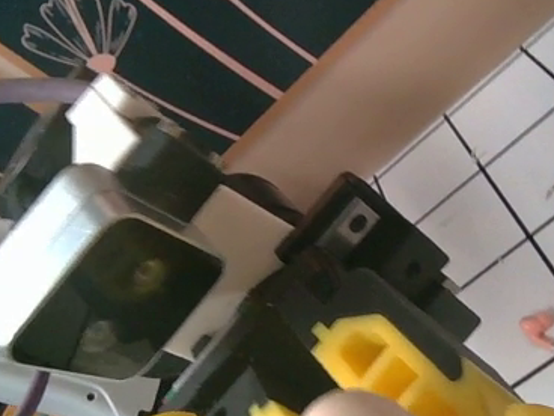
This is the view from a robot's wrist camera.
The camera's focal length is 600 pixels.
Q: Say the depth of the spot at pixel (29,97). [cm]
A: 17.6 centimeters.
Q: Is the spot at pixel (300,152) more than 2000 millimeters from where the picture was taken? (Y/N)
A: N.
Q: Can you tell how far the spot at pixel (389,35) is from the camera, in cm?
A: 63.9 centimeters.
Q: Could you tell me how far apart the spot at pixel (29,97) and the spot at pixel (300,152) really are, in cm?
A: 54.7 centimeters.
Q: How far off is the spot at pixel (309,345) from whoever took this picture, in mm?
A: 149 millimeters.
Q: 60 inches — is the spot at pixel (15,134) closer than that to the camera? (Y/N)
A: Y.
